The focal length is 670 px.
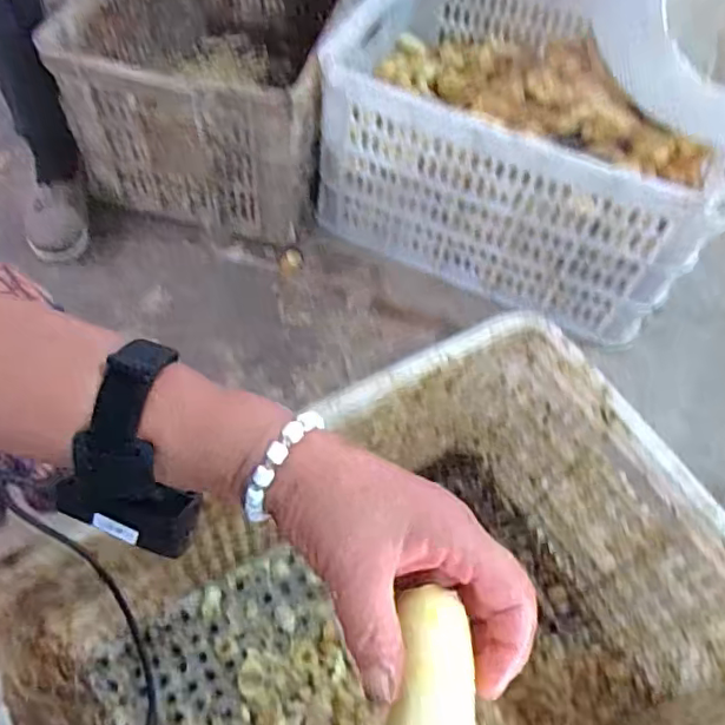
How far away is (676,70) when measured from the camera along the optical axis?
83.1 cm

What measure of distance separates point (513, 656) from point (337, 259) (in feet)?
2.598

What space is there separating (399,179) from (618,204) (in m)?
0.276

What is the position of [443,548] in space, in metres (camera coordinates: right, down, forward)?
(0.033, 0.076, 0.281)

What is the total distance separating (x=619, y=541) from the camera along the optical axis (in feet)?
2.154

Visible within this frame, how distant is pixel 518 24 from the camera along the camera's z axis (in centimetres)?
100.7

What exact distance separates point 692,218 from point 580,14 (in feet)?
1.435

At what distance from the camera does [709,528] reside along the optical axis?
0.539 m

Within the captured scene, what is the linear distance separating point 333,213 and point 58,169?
0.402m

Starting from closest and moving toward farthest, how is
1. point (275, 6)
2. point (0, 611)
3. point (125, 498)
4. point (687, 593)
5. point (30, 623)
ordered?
1. point (125, 498)
2. point (0, 611)
3. point (30, 623)
4. point (687, 593)
5. point (275, 6)

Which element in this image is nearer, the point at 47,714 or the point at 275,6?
the point at 47,714

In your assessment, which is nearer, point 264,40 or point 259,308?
point 259,308

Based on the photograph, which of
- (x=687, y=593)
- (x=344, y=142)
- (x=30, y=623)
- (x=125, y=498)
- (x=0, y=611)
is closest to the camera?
(x=125, y=498)

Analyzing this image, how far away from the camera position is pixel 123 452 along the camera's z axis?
0.299 meters

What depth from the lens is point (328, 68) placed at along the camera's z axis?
0.800 m

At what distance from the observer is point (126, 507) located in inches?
13.22

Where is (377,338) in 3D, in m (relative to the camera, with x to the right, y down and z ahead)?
(0.020, -0.035, 0.960)

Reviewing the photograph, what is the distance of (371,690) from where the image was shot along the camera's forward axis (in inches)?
10.64

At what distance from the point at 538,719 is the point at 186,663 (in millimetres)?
352

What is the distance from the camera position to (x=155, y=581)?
2.059ft

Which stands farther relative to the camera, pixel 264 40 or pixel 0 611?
pixel 264 40

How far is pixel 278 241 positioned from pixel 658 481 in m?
0.614

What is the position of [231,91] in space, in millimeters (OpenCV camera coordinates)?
(-154, -317, 769)
